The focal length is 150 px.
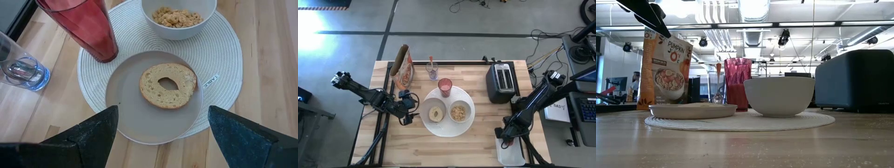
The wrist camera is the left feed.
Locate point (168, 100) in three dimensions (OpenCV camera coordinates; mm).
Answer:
(34, 28, 282)

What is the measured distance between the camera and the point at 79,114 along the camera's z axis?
30.7 centimetres

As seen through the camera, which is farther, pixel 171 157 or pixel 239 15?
pixel 239 15

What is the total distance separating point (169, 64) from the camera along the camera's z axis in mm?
307

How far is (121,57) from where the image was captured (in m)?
0.347

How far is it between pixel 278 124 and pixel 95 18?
1.191 ft

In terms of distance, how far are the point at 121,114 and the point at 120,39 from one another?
0.182 m

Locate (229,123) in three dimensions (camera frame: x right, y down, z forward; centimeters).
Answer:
(4.3, 2.1, 8.2)

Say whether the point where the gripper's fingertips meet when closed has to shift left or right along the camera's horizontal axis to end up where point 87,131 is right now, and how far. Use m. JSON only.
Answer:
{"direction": "left", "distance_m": 0.038}

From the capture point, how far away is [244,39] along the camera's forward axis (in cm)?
33.7

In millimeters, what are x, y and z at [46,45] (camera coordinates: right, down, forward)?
(-263, -102, 380)

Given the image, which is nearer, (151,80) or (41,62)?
(151,80)

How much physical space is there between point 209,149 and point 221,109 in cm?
20.5

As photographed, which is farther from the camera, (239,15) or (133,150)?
(239,15)

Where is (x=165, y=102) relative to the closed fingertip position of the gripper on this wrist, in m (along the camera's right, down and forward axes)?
(0.019, 0.012, 0.171)

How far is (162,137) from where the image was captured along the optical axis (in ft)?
0.897

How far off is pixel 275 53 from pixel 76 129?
0.402 metres

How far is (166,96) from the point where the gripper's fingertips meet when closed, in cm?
17.7

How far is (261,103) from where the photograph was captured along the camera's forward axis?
28.6 cm

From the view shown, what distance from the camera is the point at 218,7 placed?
37.6cm

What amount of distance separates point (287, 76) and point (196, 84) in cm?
18.6

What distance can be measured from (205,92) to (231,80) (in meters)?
0.061

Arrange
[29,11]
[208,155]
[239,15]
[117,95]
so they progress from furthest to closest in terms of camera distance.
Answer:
[29,11] > [239,15] > [117,95] > [208,155]

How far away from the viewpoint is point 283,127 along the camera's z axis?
0.269m

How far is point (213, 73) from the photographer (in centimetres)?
31.4

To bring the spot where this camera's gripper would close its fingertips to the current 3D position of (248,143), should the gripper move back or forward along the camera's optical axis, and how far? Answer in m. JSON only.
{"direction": "back", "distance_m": 0.041}

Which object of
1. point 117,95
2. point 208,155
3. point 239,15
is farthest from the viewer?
point 239,15
